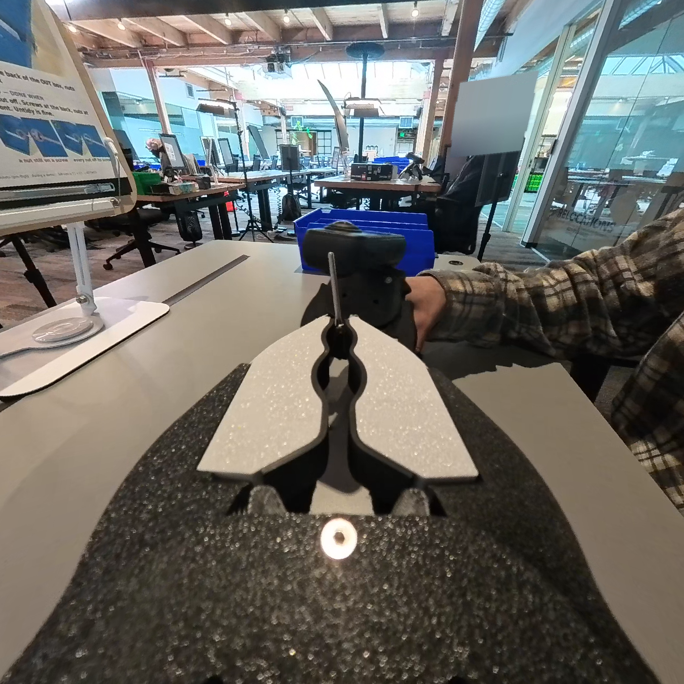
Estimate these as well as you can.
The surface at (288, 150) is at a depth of 3.66 meters.
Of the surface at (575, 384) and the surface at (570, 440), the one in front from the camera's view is the surface at (570, 440).
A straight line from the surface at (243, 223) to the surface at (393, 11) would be 4.37 meters long.
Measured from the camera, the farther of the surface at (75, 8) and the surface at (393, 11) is the surface at (393, 11).
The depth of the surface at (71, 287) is 2.39 meters.
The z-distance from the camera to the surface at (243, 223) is 4.35 meters.
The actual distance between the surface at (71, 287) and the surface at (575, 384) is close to 3.29 meters.
